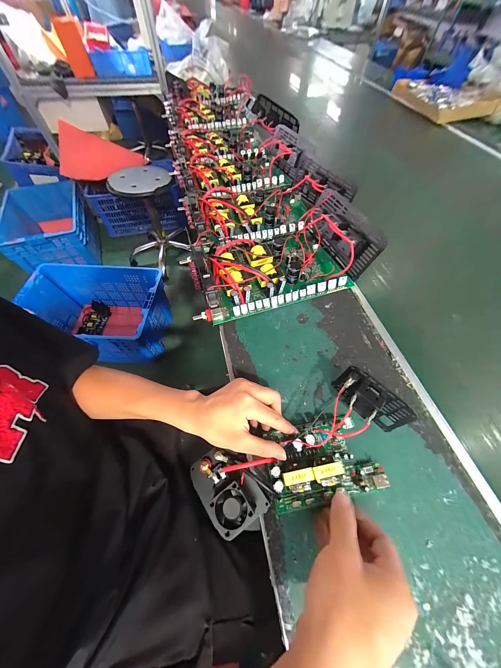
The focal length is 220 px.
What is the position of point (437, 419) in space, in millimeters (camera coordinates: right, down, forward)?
(271, 124, 313)

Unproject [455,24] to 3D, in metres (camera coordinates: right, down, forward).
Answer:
(1.350, -2.036, 1.422)

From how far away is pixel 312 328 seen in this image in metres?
0.386

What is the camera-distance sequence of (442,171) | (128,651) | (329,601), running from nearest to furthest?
(329,601), (128,651), (442,171)

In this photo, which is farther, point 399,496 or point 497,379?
point 497,379

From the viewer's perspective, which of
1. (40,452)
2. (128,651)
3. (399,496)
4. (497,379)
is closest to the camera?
(40,452)

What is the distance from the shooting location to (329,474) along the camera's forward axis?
0.818 ft

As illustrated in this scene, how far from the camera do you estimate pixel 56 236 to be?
1.141 metres

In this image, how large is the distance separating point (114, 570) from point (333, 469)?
329 millimetres

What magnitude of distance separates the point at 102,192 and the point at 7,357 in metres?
1.572

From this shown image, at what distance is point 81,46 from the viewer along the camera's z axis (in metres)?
1.063

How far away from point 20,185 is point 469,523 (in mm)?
2293

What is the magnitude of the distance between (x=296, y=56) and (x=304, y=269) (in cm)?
177.7

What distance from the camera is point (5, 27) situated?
0.937 metres

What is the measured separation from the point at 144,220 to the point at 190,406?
5.507 feet

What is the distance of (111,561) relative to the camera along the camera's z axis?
0.289 metres

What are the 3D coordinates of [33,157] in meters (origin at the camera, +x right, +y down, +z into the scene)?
(-1.365, -1.108, 1.356)

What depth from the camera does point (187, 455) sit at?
0.454 meters

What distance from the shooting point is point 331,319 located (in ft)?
1.295

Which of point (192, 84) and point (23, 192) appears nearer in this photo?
point (192, 84)

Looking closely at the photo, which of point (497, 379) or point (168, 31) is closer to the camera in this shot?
point (497, 379)

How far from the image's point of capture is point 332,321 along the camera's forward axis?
0.393 m

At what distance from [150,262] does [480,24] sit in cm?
271.8
